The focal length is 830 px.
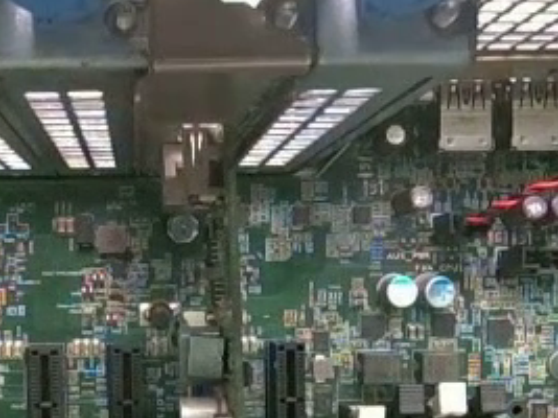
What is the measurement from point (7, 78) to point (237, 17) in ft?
0.101

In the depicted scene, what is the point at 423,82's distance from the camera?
122 mm

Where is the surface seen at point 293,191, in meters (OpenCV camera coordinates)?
(0.003, -0.004, 0.215)

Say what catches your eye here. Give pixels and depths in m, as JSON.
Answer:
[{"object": "green motherboard", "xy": [59, 281], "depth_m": 0.203}]

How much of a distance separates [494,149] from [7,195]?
12.0 cm

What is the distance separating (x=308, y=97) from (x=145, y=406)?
10.7cm

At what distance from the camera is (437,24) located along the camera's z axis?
0.363ft

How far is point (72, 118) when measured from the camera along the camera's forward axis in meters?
0.135

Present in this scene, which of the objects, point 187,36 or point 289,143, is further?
point 289,143

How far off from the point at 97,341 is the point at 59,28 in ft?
0.385

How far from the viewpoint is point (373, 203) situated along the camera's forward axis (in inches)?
8.59

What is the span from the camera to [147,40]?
10.5 cm

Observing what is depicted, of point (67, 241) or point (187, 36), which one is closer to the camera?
point (187, 36)

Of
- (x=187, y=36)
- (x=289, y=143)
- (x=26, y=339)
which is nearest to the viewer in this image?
(x=187, y=36)

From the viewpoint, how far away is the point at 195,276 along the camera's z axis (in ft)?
0.686

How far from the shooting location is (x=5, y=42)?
102 millimetres

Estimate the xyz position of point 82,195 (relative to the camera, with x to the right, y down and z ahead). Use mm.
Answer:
(-50, -4, 206)

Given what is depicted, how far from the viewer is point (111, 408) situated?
0.198 meters
